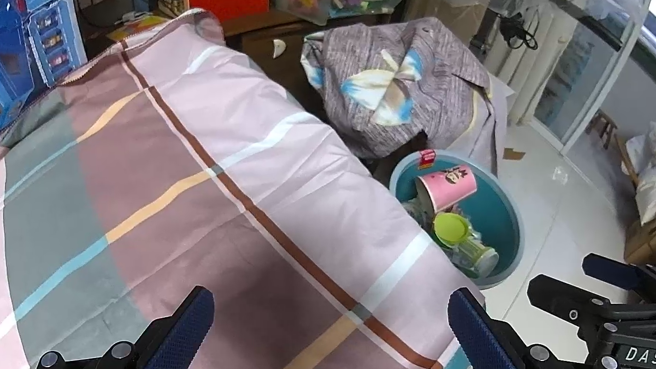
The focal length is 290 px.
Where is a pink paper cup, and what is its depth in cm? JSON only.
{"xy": [438, 190], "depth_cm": 41.8}
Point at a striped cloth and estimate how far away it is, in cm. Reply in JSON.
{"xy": [167, 170], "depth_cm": 28.5}
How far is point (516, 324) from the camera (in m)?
0.73
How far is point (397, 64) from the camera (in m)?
0.47
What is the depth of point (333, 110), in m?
0.49
